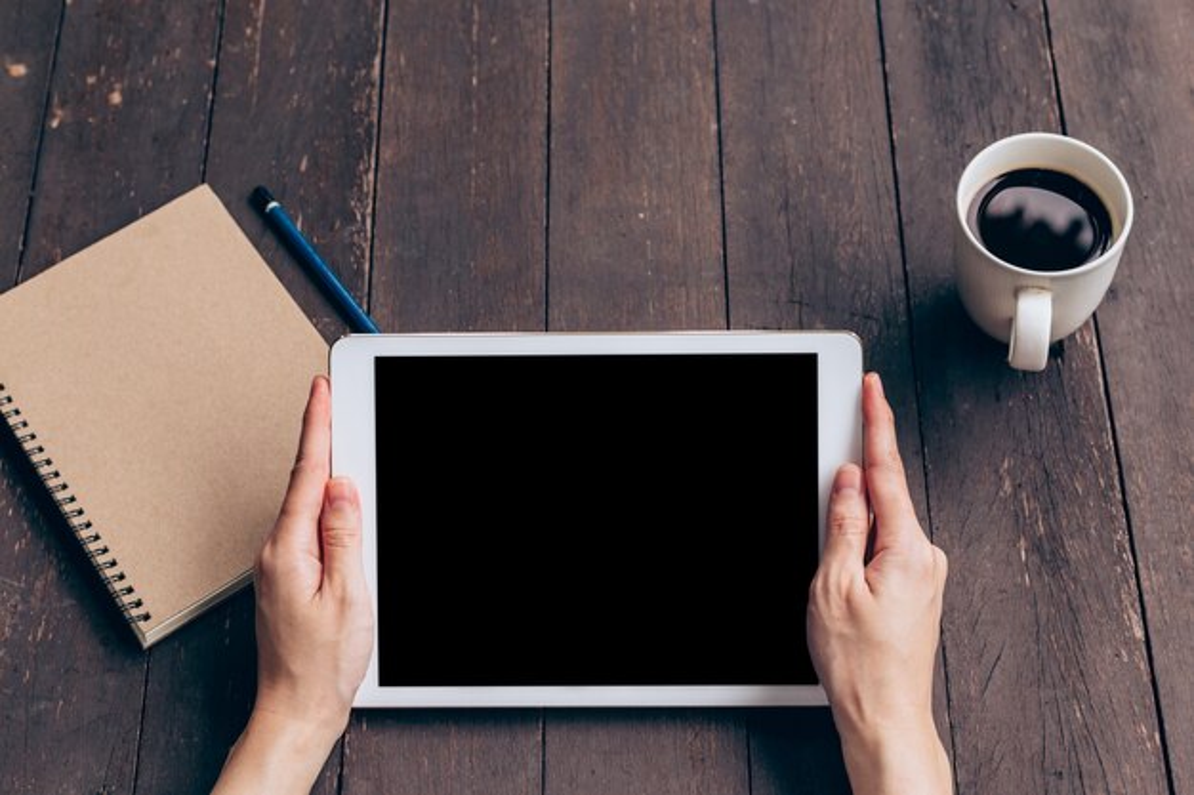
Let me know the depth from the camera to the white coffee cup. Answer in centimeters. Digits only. 87.7
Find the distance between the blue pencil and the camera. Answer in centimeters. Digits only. 97.2
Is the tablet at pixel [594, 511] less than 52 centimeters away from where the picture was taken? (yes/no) No.
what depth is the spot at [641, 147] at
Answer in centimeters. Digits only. 99.9
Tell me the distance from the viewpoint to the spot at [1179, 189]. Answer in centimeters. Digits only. 98.0
